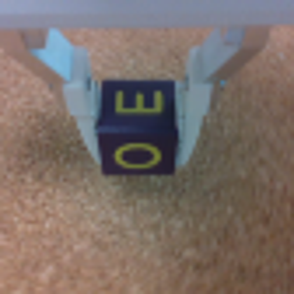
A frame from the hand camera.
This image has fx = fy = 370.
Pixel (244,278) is 0.000 metres above the work surface.
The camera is 0.193 metres above the work surface.
